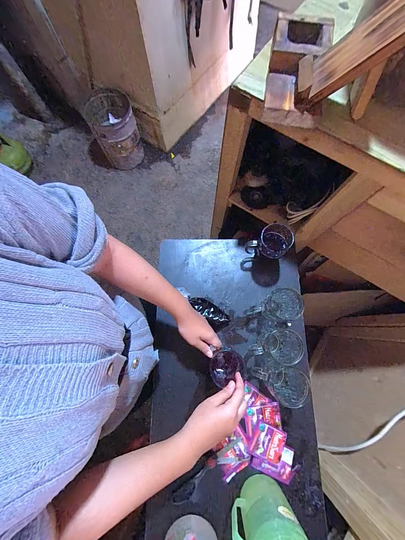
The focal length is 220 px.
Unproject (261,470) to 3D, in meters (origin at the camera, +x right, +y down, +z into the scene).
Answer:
(0.133, 0.453, 0.499)

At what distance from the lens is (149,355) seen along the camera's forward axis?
1.393ft

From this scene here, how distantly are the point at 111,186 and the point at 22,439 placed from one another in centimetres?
155.2

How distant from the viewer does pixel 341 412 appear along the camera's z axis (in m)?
0.80

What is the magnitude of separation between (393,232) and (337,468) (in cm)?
70.3

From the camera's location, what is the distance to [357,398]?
0.77 metres

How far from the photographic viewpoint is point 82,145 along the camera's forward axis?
1439 millimetres

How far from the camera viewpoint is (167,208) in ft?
4.67

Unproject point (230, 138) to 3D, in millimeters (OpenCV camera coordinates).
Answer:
(64, -305, 511)

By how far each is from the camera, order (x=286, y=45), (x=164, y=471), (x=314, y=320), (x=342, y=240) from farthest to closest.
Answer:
(x=314, y=320) → (x=342, y=240) → (x=286, y=45) → (x=164, y=471)

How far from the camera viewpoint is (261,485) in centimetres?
48.7

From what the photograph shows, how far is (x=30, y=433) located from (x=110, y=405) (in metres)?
0.11

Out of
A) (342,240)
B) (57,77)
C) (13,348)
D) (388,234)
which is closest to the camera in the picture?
(13,348)

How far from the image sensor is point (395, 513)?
49.8cm

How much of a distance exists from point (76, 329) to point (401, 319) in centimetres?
96.3

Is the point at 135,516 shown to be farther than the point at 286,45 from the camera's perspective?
Yes

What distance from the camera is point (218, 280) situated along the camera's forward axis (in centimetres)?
62.5

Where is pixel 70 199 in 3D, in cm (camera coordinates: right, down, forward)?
(-17.2, -9.1, 28.6)

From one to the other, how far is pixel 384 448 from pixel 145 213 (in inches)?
56.99

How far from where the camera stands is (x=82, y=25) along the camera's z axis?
1.07 meters

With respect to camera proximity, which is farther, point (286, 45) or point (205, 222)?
point (205, 222)

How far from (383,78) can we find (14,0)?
5.573 feet

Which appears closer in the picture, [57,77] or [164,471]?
[164,471]
